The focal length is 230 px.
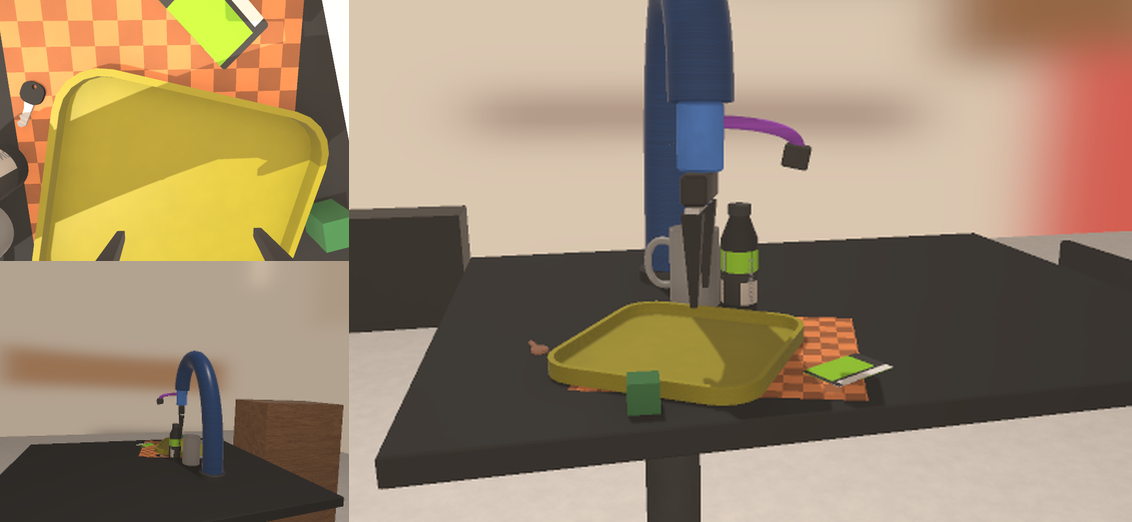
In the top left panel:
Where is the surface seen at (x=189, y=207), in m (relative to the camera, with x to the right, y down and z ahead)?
(0.015, 0.076, 0.224)

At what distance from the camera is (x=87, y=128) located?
0.204 m

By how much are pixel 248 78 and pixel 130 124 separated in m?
0.114

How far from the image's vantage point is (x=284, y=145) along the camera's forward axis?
216 millimetres

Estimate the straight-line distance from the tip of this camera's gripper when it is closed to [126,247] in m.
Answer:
0.104

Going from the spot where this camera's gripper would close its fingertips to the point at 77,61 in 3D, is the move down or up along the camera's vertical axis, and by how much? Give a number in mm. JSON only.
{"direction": "up", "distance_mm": 131}

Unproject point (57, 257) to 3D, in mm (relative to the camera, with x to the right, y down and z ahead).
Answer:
(-117, 127, 227)

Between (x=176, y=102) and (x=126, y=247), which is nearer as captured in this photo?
(x=176, y=102)

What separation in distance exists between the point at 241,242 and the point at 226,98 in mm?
151

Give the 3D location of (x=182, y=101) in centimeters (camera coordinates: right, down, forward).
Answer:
(0.8, -2.6, 20.4)

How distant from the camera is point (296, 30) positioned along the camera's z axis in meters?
0.199

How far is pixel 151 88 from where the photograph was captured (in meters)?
0.200

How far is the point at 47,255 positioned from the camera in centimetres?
22.7

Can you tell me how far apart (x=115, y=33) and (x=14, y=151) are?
0.449 feet

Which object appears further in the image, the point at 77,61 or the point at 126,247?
the point at 126,247

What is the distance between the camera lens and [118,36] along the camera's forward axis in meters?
0.193

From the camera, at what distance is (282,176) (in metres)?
0.222

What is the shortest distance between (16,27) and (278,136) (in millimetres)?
247

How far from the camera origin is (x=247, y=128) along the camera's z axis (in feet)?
0.693

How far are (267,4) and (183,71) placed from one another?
0.300ft

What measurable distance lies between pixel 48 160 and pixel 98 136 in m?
0.045

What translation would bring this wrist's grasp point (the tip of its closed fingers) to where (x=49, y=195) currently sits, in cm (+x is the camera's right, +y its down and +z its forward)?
(-12.1, -1.3, 4.6)

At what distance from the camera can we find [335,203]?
0.736 feet

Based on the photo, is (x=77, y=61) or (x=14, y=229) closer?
(x=77, y=61)
